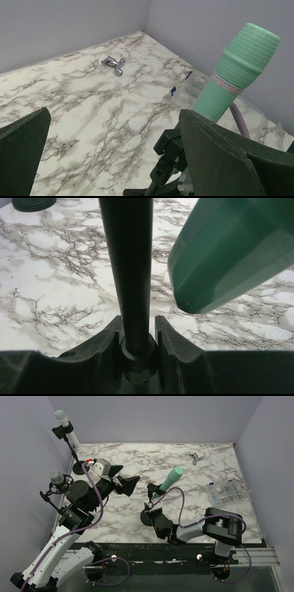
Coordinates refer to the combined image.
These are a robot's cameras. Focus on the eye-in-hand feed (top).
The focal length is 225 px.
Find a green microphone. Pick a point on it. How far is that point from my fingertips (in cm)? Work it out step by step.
Where the fingertips would meet: at (115, 115), depth ~ 14.9 cm
Green microphone: at (232, 70), depth ~ 23.2 cm
Ahead = object depth - fingertip depth = 23.2 - 14.9 = 8.3 cm
Right of the fingertips ~ 11.8 cm
Down from the fingertips ~ -3.6 cm
Distance = sqrt(ahead**2 + right**2 + down**2) = sqrt(8.3**2 + 11.8**2 + (-3.6)**2) = 14.9 cm
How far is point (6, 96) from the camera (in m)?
0.63
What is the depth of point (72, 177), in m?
0.50
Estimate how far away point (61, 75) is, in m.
0.73
